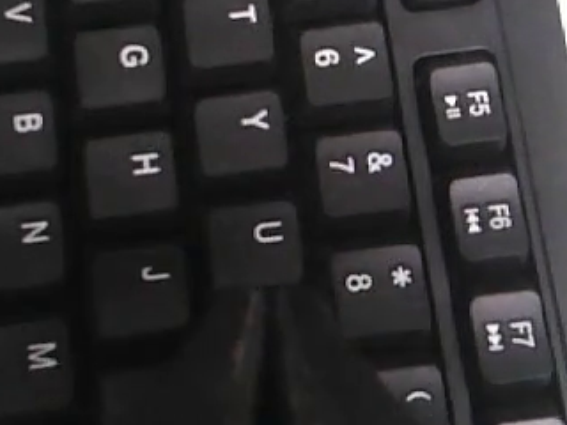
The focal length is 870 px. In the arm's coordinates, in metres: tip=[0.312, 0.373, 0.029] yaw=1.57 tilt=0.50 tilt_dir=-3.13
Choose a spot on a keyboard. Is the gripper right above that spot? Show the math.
Keyboard: at (119, 41)
Going straight down, the gripper lands at: (265, 384)
Gap right in the picture ~ -0.025 m
Gap up in the picture ~ 0.056 m
Picture right, in the arm's axes = (cos(yaw), sin(yaw)) = (cos(1.57), sin(1.57)) = (0.001, 1.000)
Picture up, in the arm's axes = (-sin(yaw), cos(yaw)) = (-1.000, 0.001)
Move = gap right * picture right + gap up * picture up = -0.025 * (0.001, 1.000) + 0.056 * (-1.000, 0.001) = (-0.056, -0.025) m
Target = tip + move = (0.312, 0.373) + (-0.056, -0.025) = (0.256, 0.348) m
Distance to move = sqrt((-0.056)**2 + (-0.025)**2) = 0.061 m
Lined up (within 0.02 m)? 0.061 >= 0.02, so no
